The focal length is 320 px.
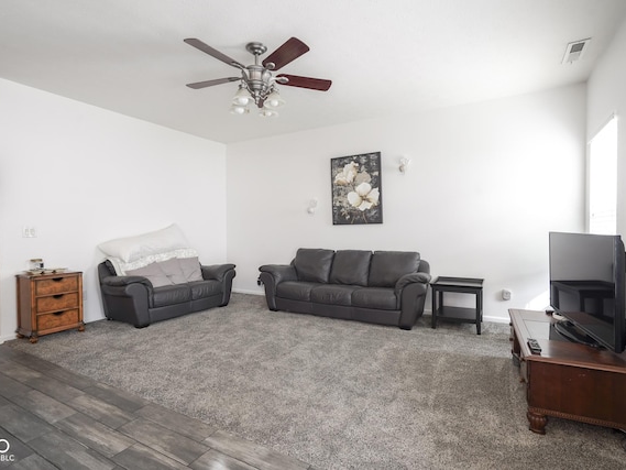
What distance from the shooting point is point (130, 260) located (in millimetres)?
4283

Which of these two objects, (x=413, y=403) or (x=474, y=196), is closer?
(x=413, y=403)

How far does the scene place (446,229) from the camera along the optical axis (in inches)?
171

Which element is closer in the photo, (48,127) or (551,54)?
(551,54)

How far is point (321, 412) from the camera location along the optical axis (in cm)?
208

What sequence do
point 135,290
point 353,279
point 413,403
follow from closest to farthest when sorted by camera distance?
point 413,403, point 135,290, point 353,279

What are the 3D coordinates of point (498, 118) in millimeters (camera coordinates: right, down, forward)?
(2314, -1451, 3999)

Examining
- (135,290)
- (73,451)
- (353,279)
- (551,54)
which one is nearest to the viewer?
(73,451)

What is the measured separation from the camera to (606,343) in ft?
6.05

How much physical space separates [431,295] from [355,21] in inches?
125

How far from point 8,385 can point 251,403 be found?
193cm

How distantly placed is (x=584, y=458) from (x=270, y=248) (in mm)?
4787

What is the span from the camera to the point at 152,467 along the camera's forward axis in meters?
1.61

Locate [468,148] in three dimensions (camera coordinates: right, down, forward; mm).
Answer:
(2021, -1132, 4189)

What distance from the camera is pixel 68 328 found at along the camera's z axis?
372cm

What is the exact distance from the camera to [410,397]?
224cm

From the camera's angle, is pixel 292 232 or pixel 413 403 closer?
pixel 413 403

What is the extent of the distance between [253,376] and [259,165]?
162 inches

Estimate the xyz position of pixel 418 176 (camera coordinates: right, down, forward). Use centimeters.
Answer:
(148, -82, 452)

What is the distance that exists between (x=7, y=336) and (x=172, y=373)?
7.53 feet

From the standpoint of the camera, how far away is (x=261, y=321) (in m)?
4.13

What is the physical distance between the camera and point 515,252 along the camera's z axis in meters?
3.93

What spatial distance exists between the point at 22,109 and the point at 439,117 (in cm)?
500
